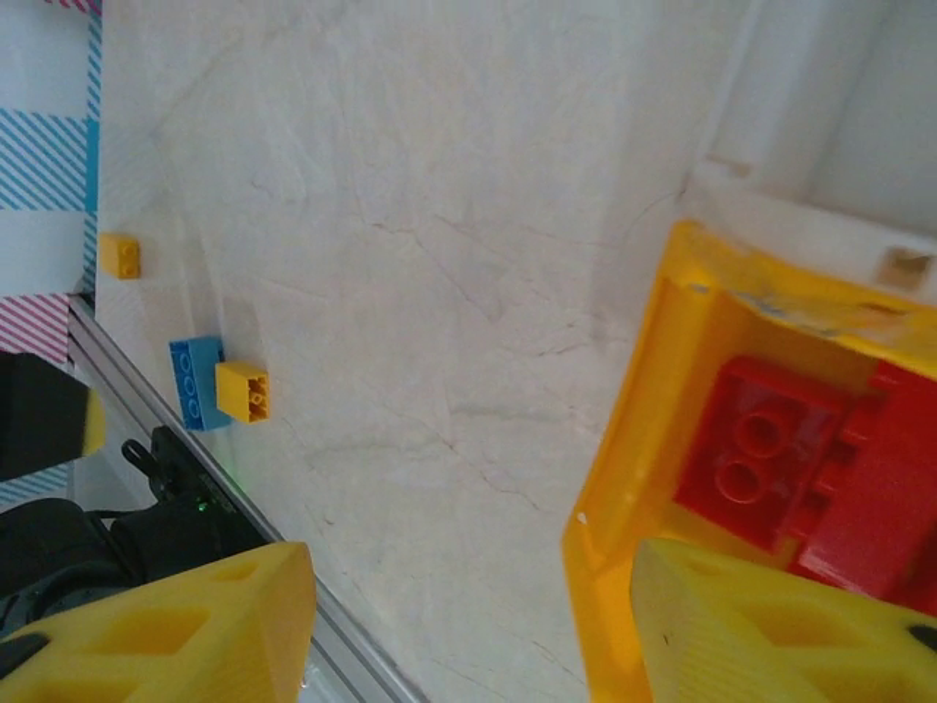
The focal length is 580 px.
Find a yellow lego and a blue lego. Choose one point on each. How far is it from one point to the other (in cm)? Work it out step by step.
Yellow lego: at (242, 384), depth ≈ 35.9 cm
Blue lego: at (196, 355), depth ≈ 38.4 cm
Difference across the image ≈ 4.4 cm
Depth difference = 38.4 - 35.9 = 2.5 cm
Total distance = sqrt(difference across the image^2 + depth difference^2) = sqrt(4.4^2 + 2.5^2) = 5.1 cm
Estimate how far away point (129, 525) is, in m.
0.392
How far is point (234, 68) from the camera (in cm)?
33.9
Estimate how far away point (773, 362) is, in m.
0.165
